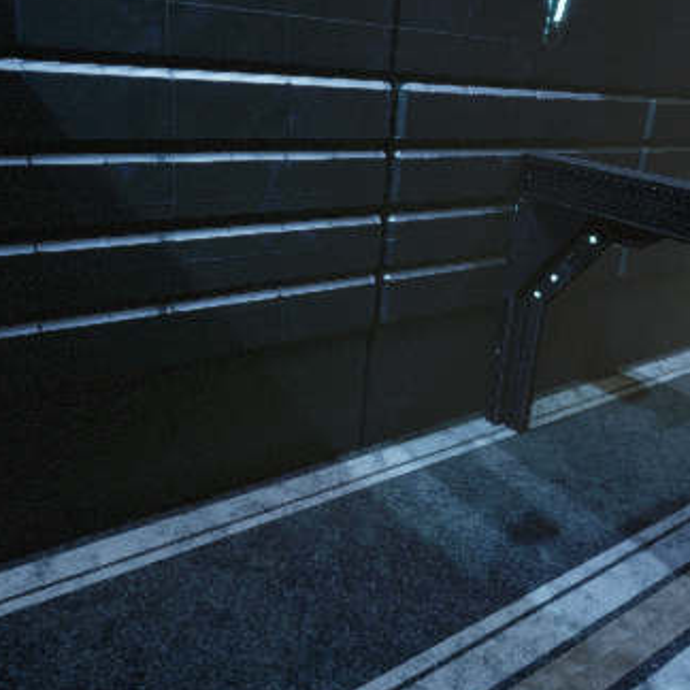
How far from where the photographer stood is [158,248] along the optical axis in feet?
26.8

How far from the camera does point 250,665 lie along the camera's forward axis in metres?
7.80

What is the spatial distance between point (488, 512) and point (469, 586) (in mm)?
1581

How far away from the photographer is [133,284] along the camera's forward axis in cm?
817

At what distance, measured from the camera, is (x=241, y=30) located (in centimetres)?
783

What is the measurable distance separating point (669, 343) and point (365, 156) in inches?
411

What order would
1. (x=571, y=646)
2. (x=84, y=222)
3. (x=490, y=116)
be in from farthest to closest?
1. (x=490, y=116)
2. (x=571, y=646)
3. (x=84, y=222)

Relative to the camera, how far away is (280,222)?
29.6ft

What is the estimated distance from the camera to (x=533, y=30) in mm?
10197

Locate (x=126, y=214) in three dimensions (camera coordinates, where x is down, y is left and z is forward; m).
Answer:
(-1.54, 2.48, 7.80)

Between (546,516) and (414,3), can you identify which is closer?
(414,3)

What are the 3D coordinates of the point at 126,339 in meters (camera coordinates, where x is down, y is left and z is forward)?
(-0.12, 2.60, 8.41)

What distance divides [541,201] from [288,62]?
4.69 meters

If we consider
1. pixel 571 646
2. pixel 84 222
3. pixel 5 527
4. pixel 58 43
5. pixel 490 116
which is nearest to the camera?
pixel 58 43

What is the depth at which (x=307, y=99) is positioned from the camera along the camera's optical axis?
839cm

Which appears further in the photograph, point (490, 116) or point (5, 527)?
point (490, 116)

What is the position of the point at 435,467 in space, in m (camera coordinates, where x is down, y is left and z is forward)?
(1.90, -1.49, 11.30)

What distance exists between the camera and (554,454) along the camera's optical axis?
1182 cm

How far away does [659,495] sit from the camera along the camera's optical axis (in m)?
10.9

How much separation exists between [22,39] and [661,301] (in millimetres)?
13598

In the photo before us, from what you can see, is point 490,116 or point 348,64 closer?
point 348,64

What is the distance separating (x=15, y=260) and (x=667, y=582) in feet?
29.2

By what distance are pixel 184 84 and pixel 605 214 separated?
6.17 meters
